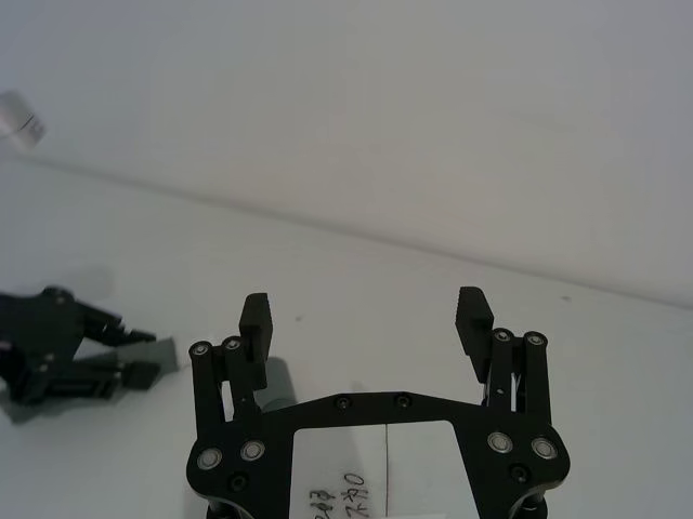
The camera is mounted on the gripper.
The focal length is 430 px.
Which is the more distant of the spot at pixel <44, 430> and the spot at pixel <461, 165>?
The spot at pixel <461, 165>
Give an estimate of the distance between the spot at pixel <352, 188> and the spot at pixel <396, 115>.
0.090 m
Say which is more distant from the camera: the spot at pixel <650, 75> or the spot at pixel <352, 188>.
The spot at pixel <352, 188>
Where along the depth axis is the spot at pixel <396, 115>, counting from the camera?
0.404 m
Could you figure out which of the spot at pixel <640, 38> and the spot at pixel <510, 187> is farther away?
The spot at pixel <510, 187>
